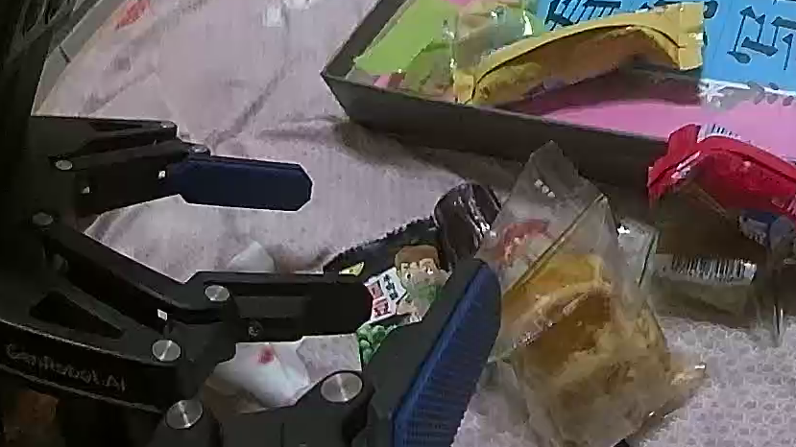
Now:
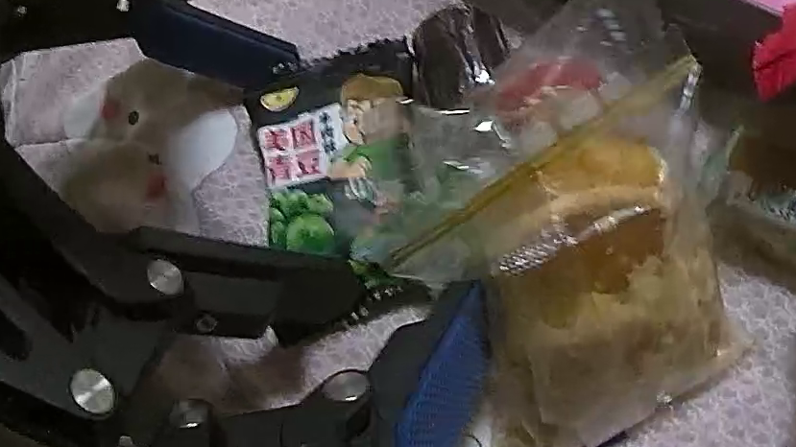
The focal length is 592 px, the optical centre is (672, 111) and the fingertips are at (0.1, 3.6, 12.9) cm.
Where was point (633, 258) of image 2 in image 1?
[595, 326]
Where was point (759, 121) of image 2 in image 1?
[675, 215]
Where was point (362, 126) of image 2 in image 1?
[413, 278]
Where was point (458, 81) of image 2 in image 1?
[472, 238]
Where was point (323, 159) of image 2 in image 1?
[390, 304]
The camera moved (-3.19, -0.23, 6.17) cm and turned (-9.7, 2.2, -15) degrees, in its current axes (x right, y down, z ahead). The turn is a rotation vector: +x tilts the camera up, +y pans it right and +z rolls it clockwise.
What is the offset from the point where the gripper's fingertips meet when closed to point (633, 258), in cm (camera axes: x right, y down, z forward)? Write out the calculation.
Same point in image 1: (595, 326)
Lens distortion: small
Corrected for the turn = (595, 326) rotated by (9.7, -2.2, 15) degrees = (537, 192)
Disparity in x = 537 − 633 = -96 px
Pixels from centre = 537 − 672 = -135 px
Depth = (focal length × move right − pixels from centre × move ahead) ÷ disparity = (592 × (-3.19) − (-135) × 6.17) ÷ (-96) = (-1888.48 − (-832.95)) ÷ (-96) = -1055.53 ÷ (-96) = 11.0 cm
Right of the camera = (x − centre x) × depth ÷ focal length = (633 − 672) × 11.0 ÷ 592 = -0.7 cm
Down from the camera = (y − centre y) × depth ÷ focal length = (258 − 111) × 11.0 ÷ 592 = 2.7 cm
From the fingertips = (right, down, depth) − fingertips = (-0.7, 2.7, 11.0) − (0.1, 3.6, 12.9) = (-0.8, -0.9, -1.9) cm
Between the fingers? maybe
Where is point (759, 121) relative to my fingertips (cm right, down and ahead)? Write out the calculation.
Same point in image 1: (675, 215)
Lens distortion: small
Corrected for the turn = (675, 215) rotated by (9.7, -2.2, 15) degrees = (639, 109)
Disparity in x = 639 − 759 = -120 px
Pixels from centre = 639 − 672 = -33 px
Depth = (focal length × move right − pixels from centre × move ahead) ÷ disparity = (592 × (-3.19) − (-33) × 6.17) ÷ (-120) = (-1888.48 − (-203.61)) ÷ (-120) = -1684.87 ÷ (-120) = 14.0 cm
Right of the camera = (x − centre x) × depth ÷ focal length = (759 − 672) × 14.0 ÷ 592 = 2.1 cm
Down from the camera = (y − centre y) × depth ÷ focal length = (121 − 111) × 14.0 ÷ 592 = 0.2 cm
From the fingertips = (right, down, depth) − fingertips = (2.1, 0.2, 14.0) − (0.1, 3.6, 12.9) = (2.0, -3.4, 1.1) cm
Between the fingers? no
